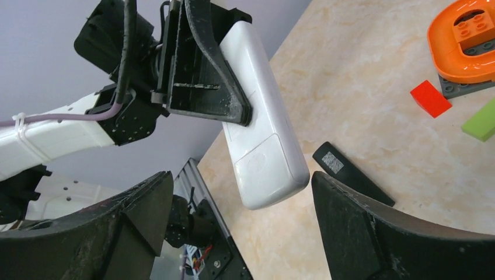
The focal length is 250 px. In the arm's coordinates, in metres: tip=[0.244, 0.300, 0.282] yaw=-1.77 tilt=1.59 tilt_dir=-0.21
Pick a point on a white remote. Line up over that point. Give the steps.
White remote: pixel (262, 134)
Going straight down, the gripper lands at: (259, 187)
Error right in the picture ≈ 0.016 m
Error up in the picture ≈ 0.025 m
Picture right, in the arm's axes = (cos(yaw), sin(yaw)) = (cos(-1.77), sin(-1.77)) = (-0.198, -0.980)
Picture up, in the arm's axes = (-sin(yaw), cos(yaw)) = (0.980, -0.198)
Move = error right × picture right + error up × picture up = 0.016 × (-0.198, -0.980) + 0.025 × (0.980, -0.198) = (0.021, -0.021) m
Goal = tip + move = (0.244, 0.300) + (0.021, -0.021) = (0.265, 0.279) m
Length of the move = √(0.021² + (-0.021)²) = 0.030 m
Lined up before the move (within 0.02 m)? 0.030 ≥ 0.02, so no
